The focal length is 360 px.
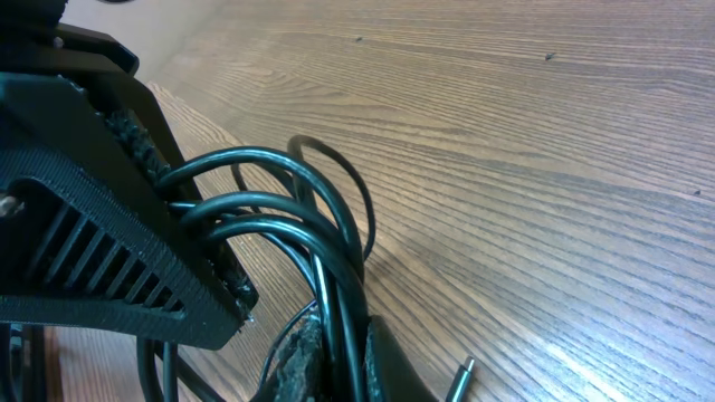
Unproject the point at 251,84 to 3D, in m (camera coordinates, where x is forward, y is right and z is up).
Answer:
(0.590, -0.167, 0.187)

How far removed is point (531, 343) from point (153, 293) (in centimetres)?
20.8

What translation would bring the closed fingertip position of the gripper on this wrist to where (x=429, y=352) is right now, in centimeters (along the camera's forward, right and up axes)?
(14.5, 5.0, -6.7)

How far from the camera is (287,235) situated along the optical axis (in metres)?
0.09

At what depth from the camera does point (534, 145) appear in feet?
0.94

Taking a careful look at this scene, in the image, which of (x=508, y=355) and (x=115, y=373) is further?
(x=115, y=373)

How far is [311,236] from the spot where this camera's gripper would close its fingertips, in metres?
0.03

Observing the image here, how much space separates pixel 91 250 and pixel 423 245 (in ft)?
0.76

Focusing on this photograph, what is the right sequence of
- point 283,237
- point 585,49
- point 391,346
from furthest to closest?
point 585,49
point 283,237
point 391,346

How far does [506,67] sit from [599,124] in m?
0.11

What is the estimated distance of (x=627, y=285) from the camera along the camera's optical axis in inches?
8.19

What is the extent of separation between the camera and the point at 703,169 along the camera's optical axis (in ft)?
0.73

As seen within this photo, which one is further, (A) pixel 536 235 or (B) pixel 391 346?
(A) pixel 536 235

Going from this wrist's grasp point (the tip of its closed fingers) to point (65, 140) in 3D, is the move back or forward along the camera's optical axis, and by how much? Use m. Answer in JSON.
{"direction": "back", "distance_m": 0.019}

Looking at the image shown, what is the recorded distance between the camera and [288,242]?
99 millimetres

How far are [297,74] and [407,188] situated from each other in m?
0.30

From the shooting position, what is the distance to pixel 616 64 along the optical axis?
0.29 m

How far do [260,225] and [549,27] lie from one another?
1.225 ft

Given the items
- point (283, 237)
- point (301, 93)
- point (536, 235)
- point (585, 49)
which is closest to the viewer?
point (283, 237)

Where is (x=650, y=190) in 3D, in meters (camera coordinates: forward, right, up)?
(0.229, 0.189, 0.005)

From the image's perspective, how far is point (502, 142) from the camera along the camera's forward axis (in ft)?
0.99

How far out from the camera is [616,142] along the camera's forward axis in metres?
0.26

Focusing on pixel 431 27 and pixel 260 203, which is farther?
pixel 431 27

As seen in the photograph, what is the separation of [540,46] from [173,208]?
0.36m

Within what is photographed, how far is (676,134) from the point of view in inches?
9.46

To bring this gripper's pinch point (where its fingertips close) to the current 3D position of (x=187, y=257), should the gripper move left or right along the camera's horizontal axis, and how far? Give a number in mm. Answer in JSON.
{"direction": "left", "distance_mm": 43}

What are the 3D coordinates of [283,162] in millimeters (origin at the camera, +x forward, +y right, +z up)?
(103, -20, 10)
